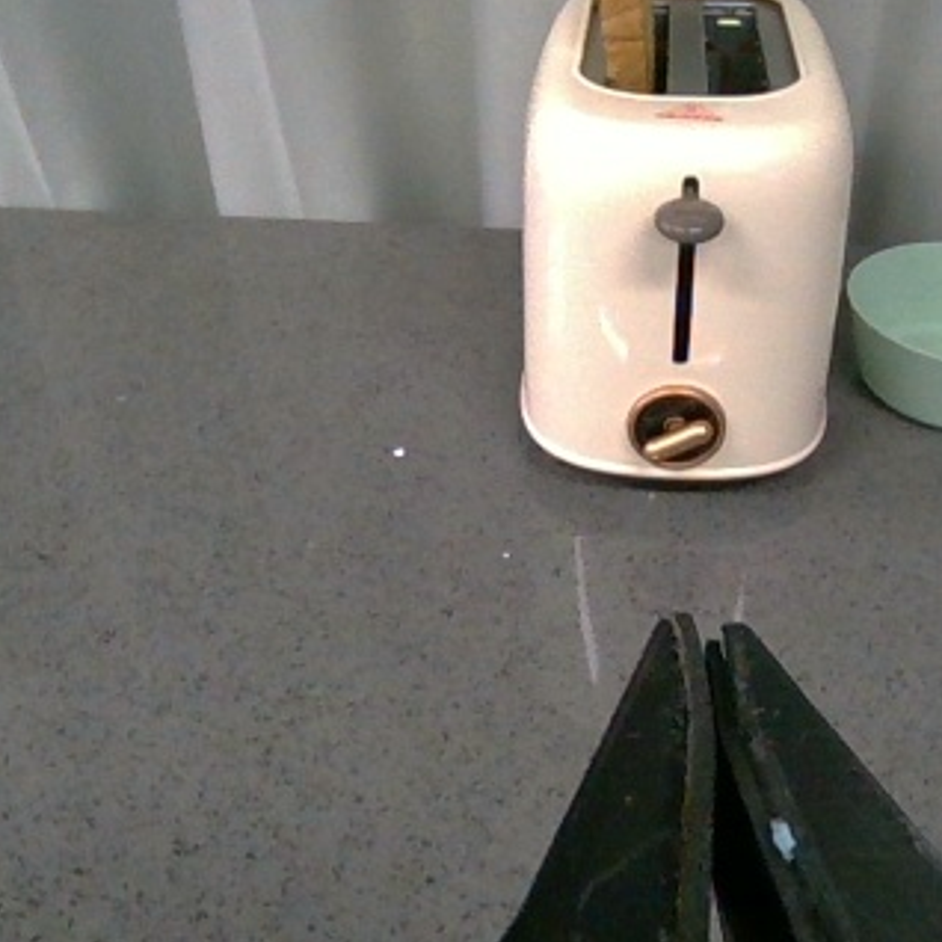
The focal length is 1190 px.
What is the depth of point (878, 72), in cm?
65.4
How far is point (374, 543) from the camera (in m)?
0.485
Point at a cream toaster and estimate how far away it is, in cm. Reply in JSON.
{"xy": [685, 205], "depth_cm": 41.2}
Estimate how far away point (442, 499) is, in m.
0.510
